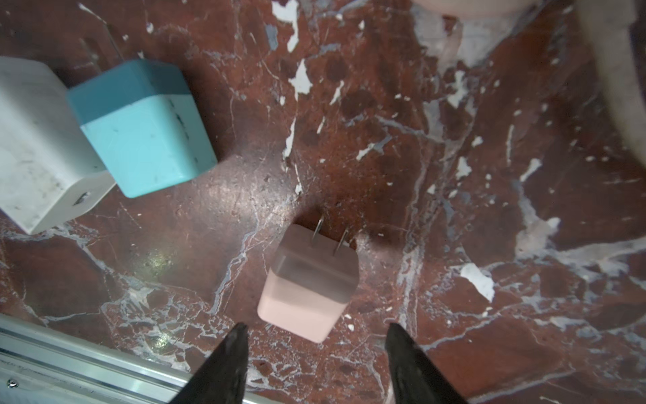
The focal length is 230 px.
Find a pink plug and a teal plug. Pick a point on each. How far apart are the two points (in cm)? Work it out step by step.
Pink plug: pixel (307, 283), depth ~ 10.6 cm
Teal plug: pixel (143, 129), depth ~ 9.0 cm
Gap across the image ~ 9.0 cm
Depth gap = 10.6 - 9.0 = 1.6 cm
Total distance = sqrt(gap across the image**2 + depth gap**2) = sqrt(9.0**2 + 1.6**2) = 9.1 cm
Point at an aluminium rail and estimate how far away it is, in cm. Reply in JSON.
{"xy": [70, 364], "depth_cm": 20.7}
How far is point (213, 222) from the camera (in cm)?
13.4
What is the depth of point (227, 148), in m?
0.117
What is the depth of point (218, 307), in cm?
15.8
